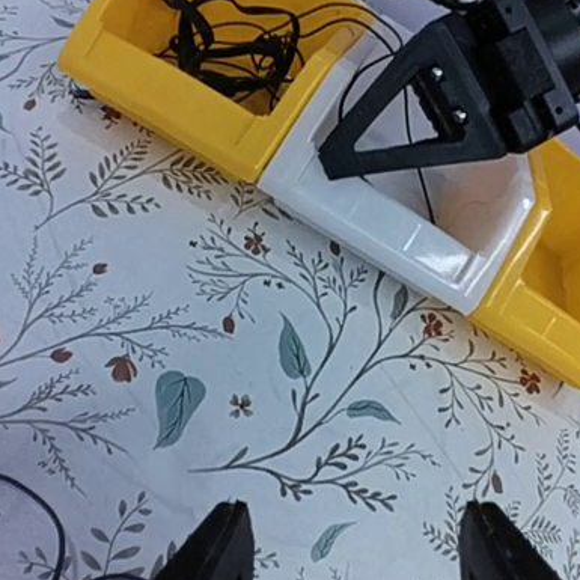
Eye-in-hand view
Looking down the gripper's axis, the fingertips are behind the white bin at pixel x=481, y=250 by 16.3 cm.
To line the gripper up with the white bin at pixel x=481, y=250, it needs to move 6.1 cm to the right.
